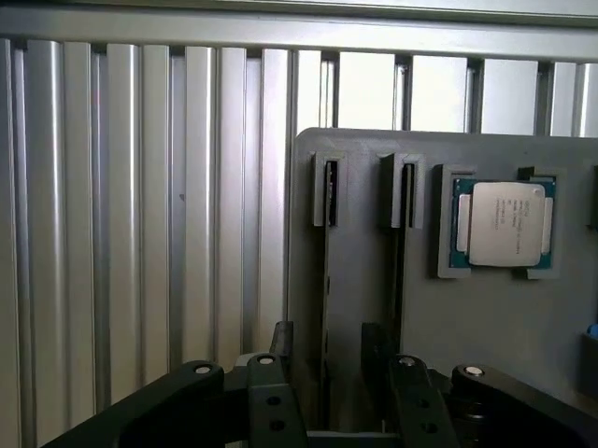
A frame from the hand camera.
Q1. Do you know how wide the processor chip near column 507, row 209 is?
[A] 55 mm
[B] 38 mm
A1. B

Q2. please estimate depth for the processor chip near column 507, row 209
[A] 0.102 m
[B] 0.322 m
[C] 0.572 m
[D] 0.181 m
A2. D

